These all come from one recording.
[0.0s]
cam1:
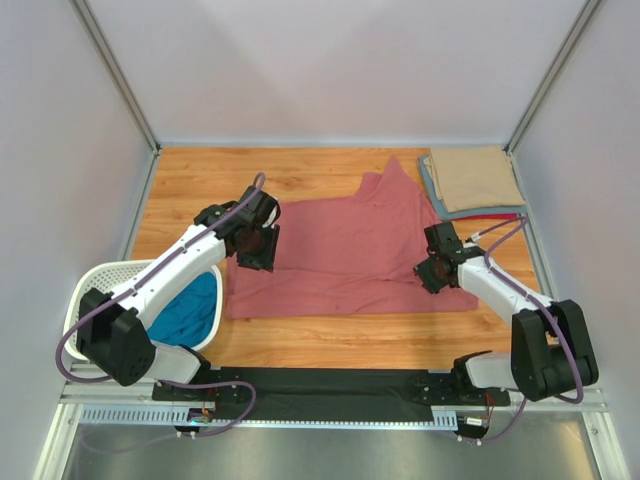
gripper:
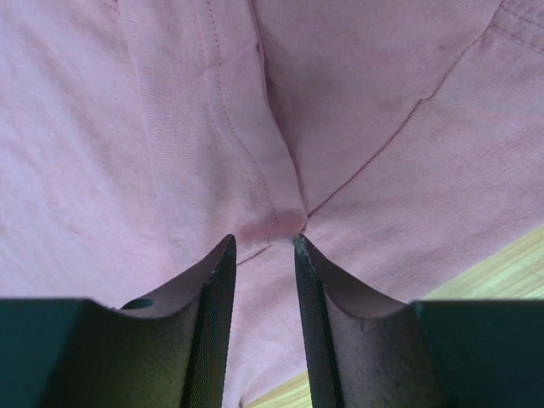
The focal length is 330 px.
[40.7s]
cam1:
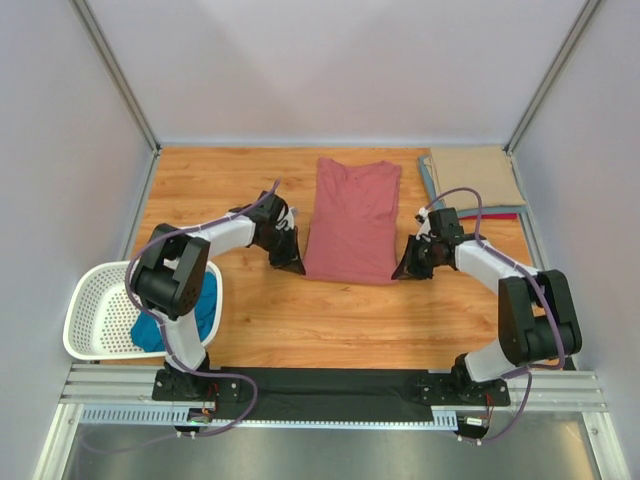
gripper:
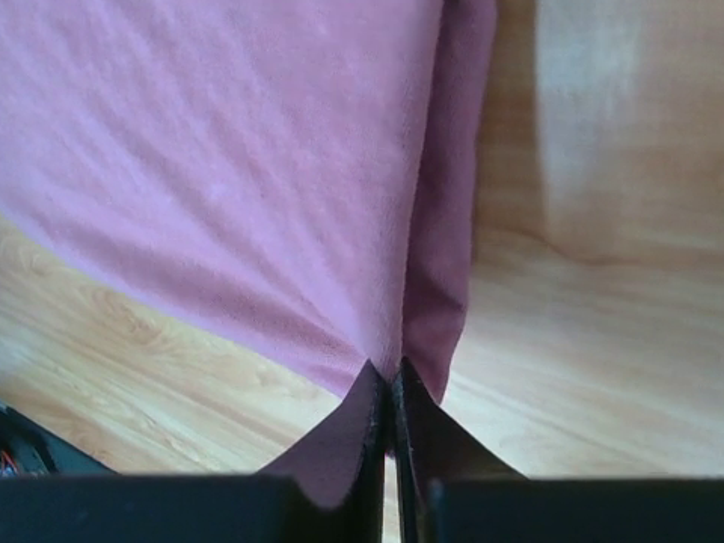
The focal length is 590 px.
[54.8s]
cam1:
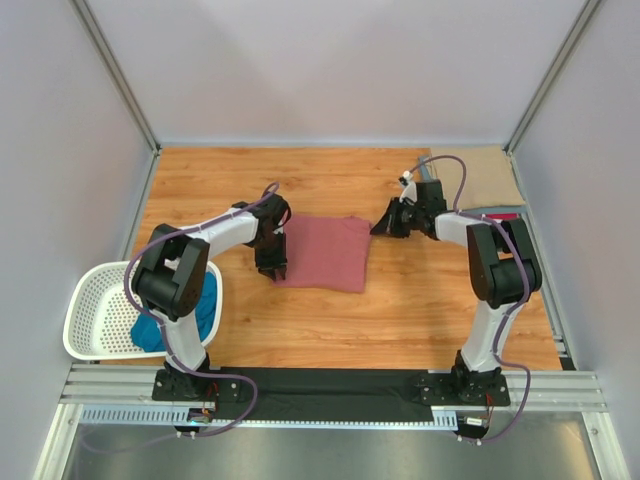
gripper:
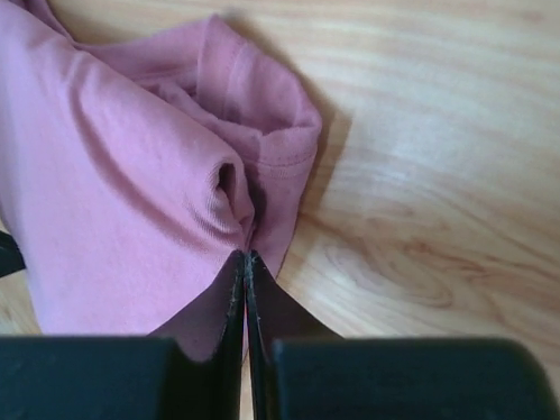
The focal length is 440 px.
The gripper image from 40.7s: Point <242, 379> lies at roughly 26cm from the camera.
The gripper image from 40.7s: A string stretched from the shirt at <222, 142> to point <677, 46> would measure 12cm.
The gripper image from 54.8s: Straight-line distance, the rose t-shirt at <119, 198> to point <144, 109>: 4cm.
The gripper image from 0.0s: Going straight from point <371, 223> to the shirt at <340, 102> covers 6cm.
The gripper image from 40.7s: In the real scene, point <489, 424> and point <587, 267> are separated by 7cm, point to point.
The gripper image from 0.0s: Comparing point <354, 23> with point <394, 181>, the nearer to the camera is point <354, 23>.
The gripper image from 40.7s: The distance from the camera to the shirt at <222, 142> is 18cm.
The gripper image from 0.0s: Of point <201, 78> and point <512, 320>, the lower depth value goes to point <512, 320>.
